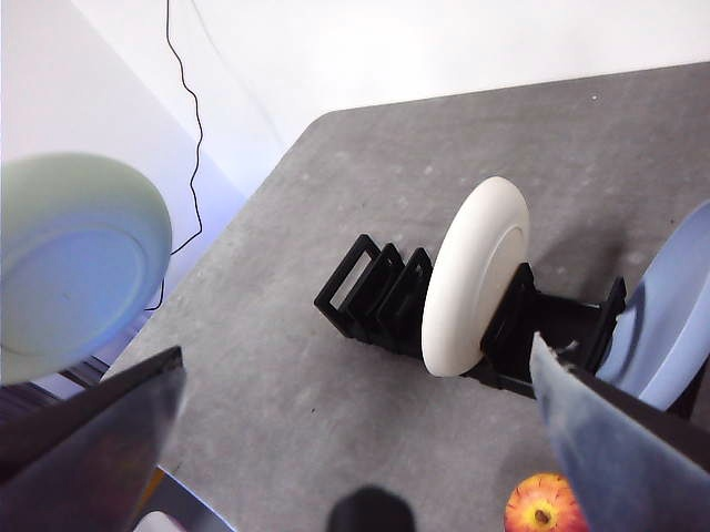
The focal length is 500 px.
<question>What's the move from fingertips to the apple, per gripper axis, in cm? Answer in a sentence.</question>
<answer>The fingertips need to go 13.4 cm right, 23.5 cm down and 17.3 cm forward.</answer>
